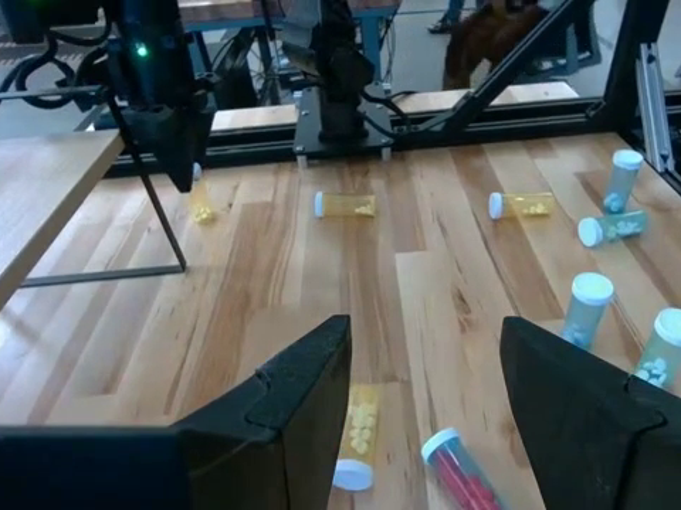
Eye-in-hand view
To touch the yellow bottle seen at <508, 204> and then the white cap seen at <678, 325>, should the gripper travel to the left or right? Answer in JSON.
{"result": "right"}
Suppose a light puff of air blows the white cap seen at <678, 325> slightly toward the camera's left. Do the white cap seen at <678, 325> and the yellow bottle seen at <508, 204> end up further apart or closer together? Answer in JSON.
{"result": "closer together"}
Suppose one were moved onto the camera's line of sight to the other, both keeping their distances. Which of the white cap seen at <678, 325> or the yellow bottle seen at <508, 204> would be blocked? Answer in JSON.
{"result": "the yellow bottle"}
Assuming they are the same real size, which would fill less of this camera's frame, the white cap seen at <678, 325> or the yellow bottle seen at <508, 204>? Answer in JSON.
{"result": "the yellow bottle"}
